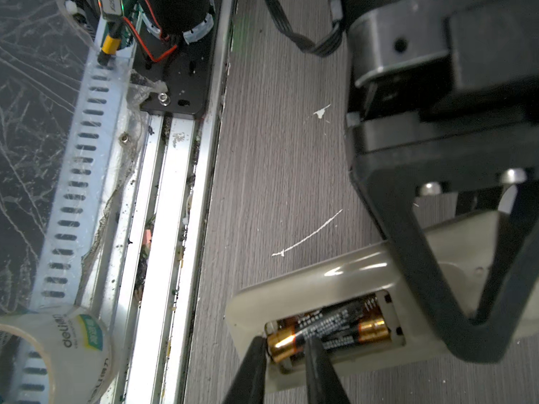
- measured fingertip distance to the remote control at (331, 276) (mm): 32
